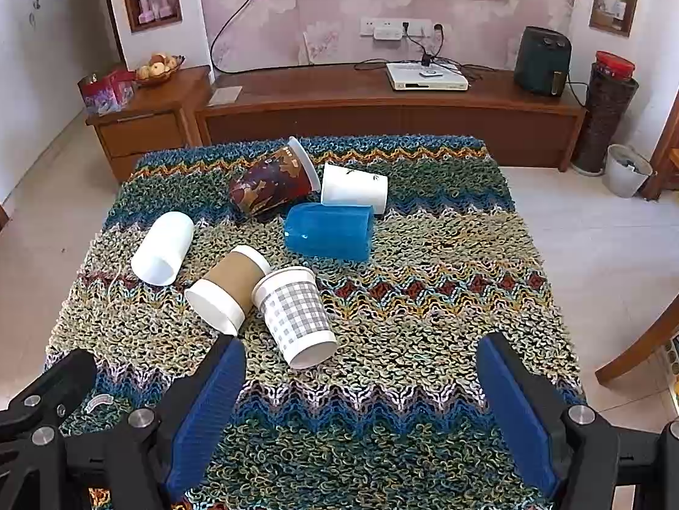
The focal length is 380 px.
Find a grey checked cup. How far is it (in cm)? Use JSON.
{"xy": [294, 315], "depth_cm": 34.2}
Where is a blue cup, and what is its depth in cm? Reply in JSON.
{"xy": [330, 229], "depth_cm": 43.4}
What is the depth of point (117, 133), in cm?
128.7
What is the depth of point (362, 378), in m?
0.36
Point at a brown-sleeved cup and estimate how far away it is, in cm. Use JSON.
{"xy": [227, 287], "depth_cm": 35.9}
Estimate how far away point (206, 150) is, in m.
0.64
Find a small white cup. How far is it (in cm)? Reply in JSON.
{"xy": [354, 186], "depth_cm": 47.8}
